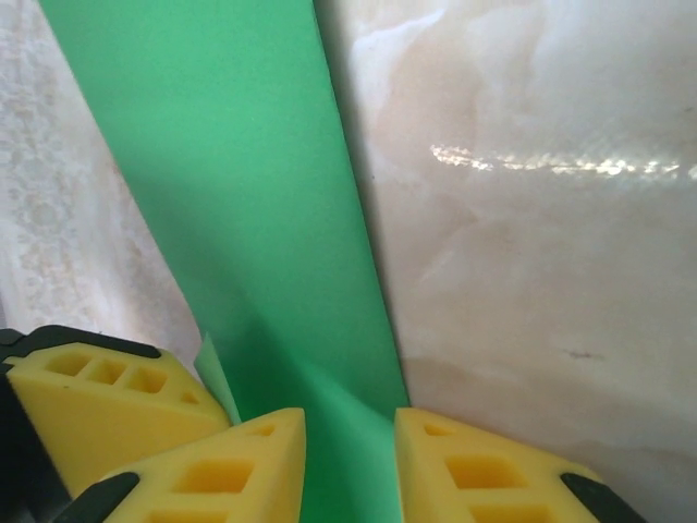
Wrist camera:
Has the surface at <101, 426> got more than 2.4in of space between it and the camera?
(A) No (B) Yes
(B)
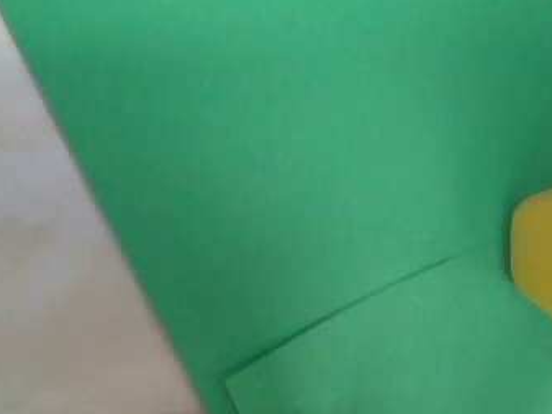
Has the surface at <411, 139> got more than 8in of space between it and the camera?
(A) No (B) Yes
(A)
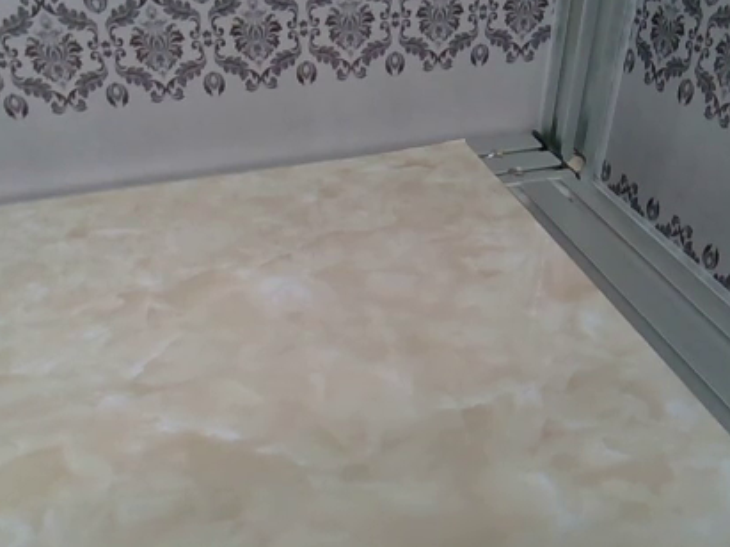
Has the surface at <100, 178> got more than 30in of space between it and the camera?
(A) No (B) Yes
(A)
